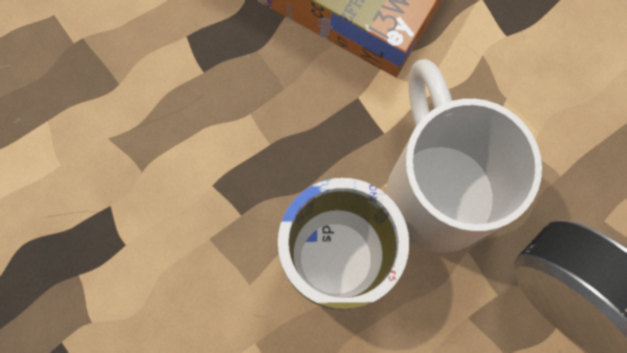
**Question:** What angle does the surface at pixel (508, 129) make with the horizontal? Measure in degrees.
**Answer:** 90°

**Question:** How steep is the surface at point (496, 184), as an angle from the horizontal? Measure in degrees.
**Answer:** 90°

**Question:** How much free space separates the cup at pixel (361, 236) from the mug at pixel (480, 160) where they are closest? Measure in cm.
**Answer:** 1.0 cm

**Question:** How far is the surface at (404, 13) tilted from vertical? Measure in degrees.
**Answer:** 90°

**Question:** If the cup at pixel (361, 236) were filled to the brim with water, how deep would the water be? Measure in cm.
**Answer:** 6.9 cm

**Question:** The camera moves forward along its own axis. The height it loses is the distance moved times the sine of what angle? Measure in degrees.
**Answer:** 77°

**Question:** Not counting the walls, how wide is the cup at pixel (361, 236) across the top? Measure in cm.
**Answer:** 5.4 cm

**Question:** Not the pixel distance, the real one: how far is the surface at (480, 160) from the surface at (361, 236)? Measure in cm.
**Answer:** 8.5 cm

